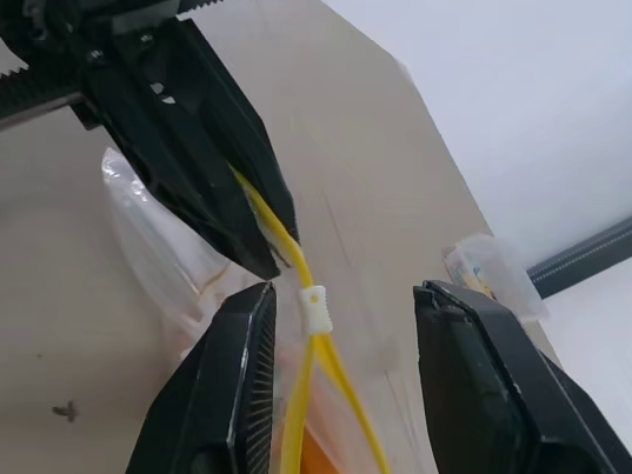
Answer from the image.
Query: Which is the closer of the two, pixel (205, 362) or pixel (64, 398)?
Result: pixel (205, 362)
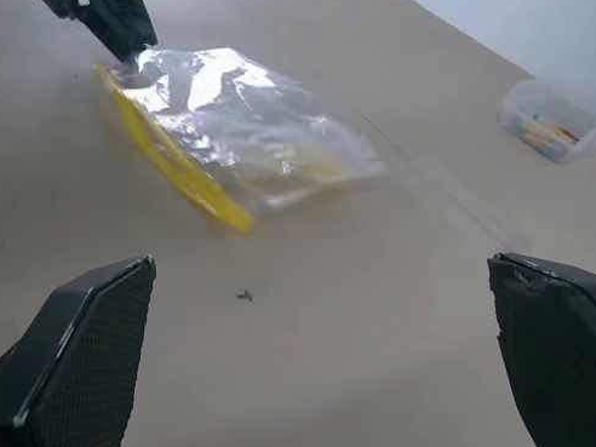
Query: Which is the closer of the two, the bag seen at (235, 129) or pixel (118, 316)?
Result: pixel (118, 316)
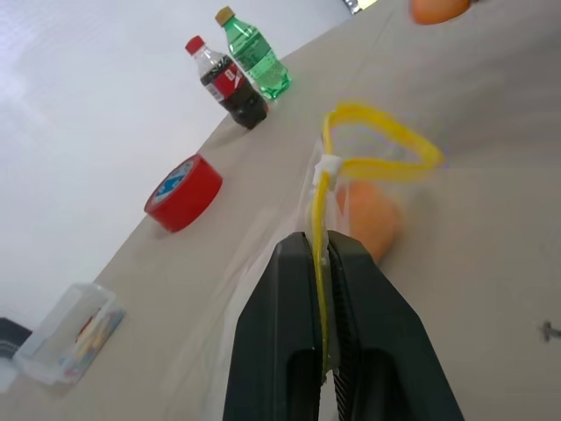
Query: Which is the closer of the two, pixel (78, 15) or pixel (208, 392)?
Result: pixel (208, 392)
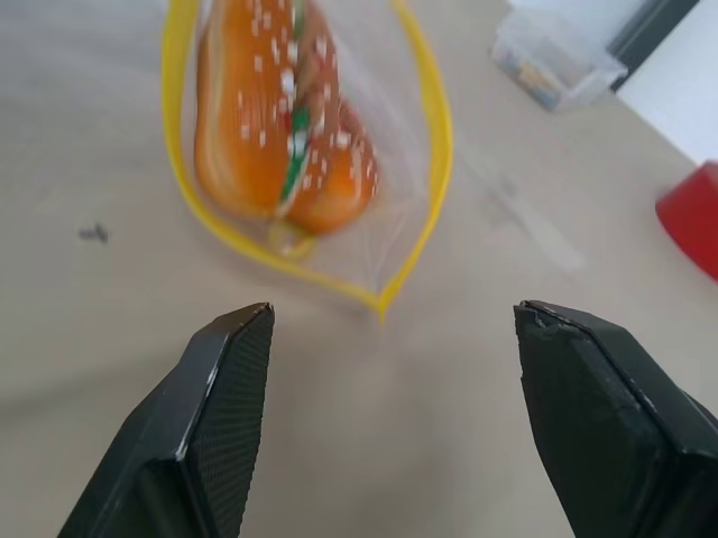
Query: Which is the closer of the two, the orange snacks seen at (282, 124) or pixel (473, 215)?
Result: the orange snacks seen at (282, 124)
